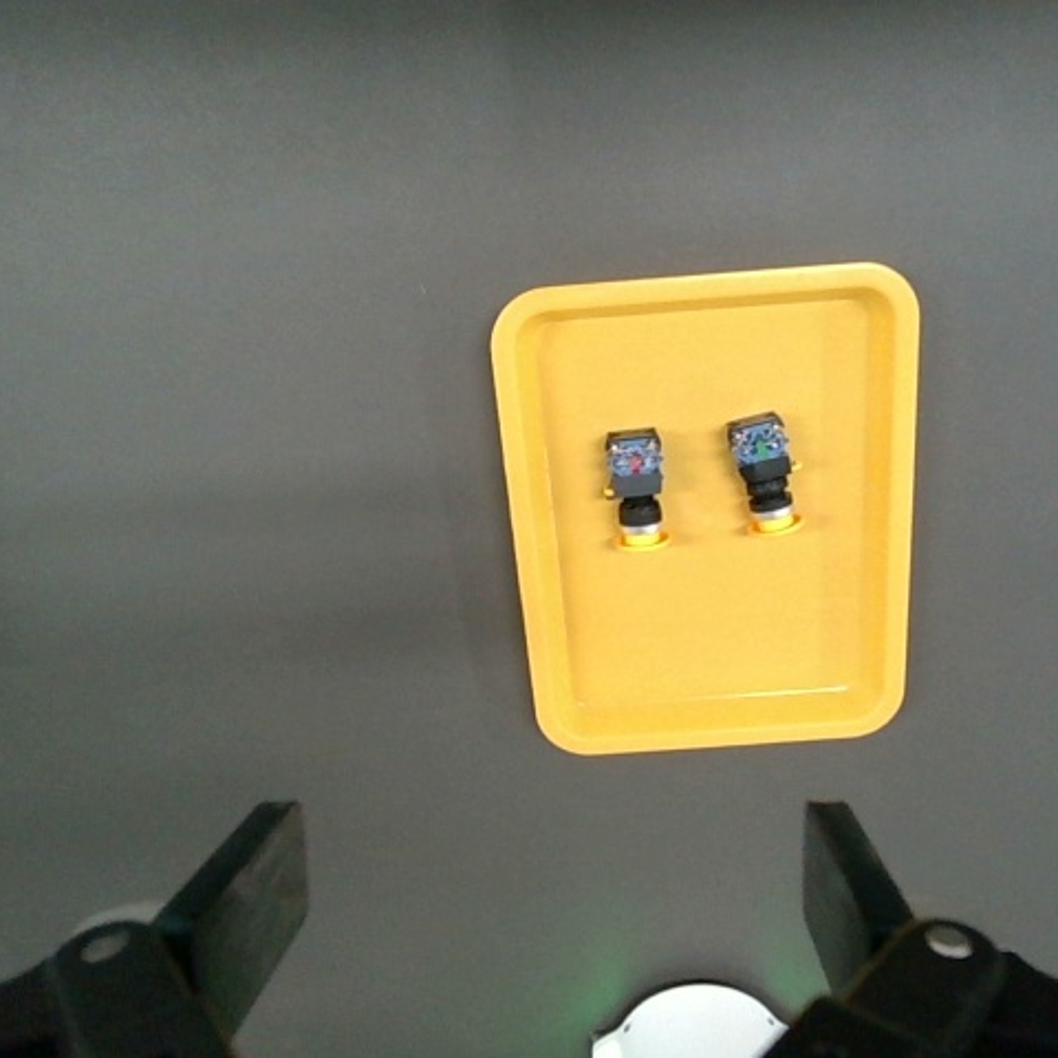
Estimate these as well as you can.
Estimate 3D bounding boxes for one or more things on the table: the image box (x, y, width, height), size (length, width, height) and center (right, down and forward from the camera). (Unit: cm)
1. yellow plastic tray: [492, 264, 427, 490], [33.2, 26.5, 3.1], [12.5, -0.1, 57.8] cm

